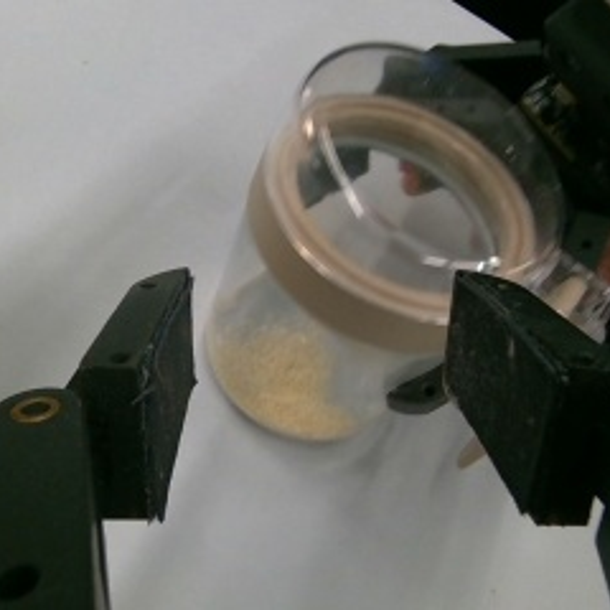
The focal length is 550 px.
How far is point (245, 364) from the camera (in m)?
0.191
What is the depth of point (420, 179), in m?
0.165
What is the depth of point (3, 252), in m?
0.206
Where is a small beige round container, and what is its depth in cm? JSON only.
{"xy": [329, 326], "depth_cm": 15.1}
